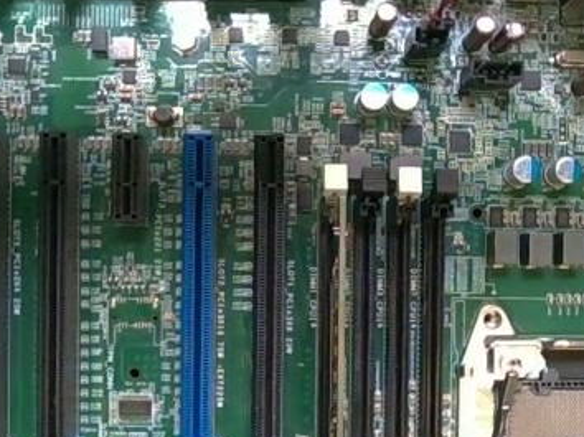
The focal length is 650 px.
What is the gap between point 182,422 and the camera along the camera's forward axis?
18.4 cm

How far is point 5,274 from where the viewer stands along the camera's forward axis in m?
0.19

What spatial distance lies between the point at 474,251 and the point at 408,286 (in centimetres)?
2.3

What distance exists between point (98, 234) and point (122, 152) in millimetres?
26

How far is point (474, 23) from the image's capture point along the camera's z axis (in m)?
0.20

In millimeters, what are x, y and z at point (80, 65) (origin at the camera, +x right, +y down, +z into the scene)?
(-64, -46, 200)

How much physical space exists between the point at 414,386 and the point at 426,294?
0.093 feet

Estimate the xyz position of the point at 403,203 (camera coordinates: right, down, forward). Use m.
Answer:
(0.031, -0.004, 0.185)

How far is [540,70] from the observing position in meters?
0.21

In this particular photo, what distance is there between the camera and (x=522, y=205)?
20.1cm

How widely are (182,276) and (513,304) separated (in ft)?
0.33

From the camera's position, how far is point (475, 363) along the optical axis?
0.20 metres

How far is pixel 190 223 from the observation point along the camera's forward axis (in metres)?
0.19

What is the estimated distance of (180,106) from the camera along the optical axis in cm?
20.0

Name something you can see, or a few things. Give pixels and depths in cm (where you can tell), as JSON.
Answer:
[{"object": "white end clip", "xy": [335, 177], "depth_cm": 18.1}, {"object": "ram", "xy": [339, 358]}]
